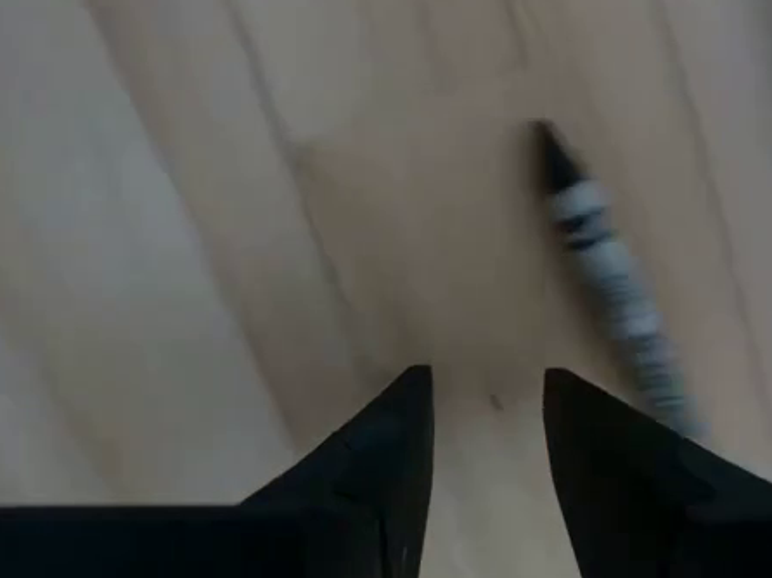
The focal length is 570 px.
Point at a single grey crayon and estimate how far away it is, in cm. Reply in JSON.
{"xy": [611, 289], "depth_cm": 11.1}
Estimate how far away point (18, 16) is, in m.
0.094
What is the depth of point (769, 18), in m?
0.107
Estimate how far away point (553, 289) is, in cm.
11.1
